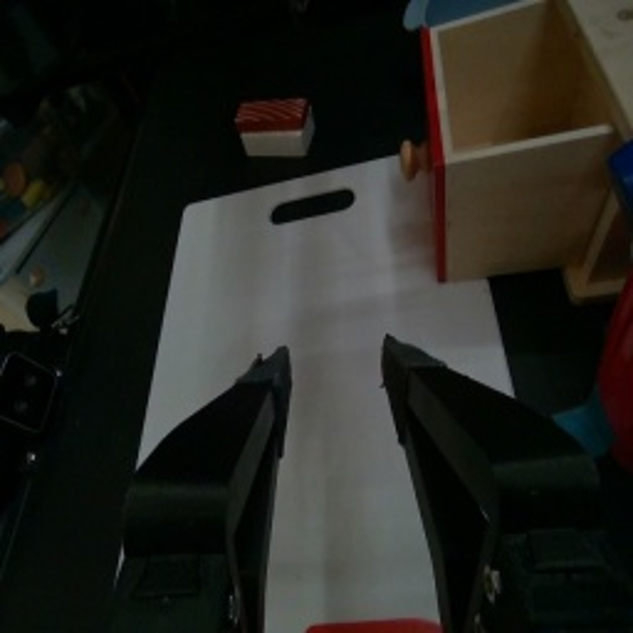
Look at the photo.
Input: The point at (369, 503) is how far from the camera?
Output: approximately 9.4 inches
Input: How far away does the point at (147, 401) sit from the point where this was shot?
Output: approximately 12.2 inches
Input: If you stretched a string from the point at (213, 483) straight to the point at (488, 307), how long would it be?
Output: approximately 9.7 inches
